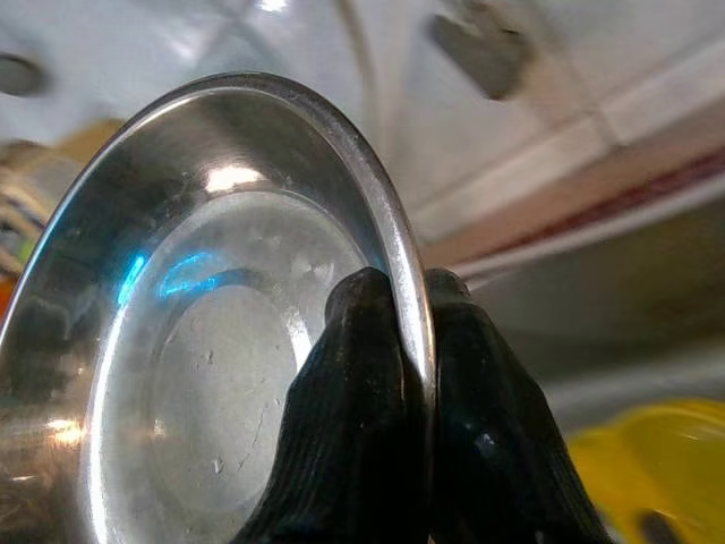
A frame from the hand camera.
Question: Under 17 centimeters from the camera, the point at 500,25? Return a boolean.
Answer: false

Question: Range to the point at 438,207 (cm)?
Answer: 41.4 centimeters

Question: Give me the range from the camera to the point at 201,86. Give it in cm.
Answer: 13.0 centimeters

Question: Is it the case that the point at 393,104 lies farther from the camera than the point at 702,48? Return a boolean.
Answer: true

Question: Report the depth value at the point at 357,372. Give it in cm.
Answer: 6.2 centimeters

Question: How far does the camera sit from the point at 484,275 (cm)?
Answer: 34.0 centimeters

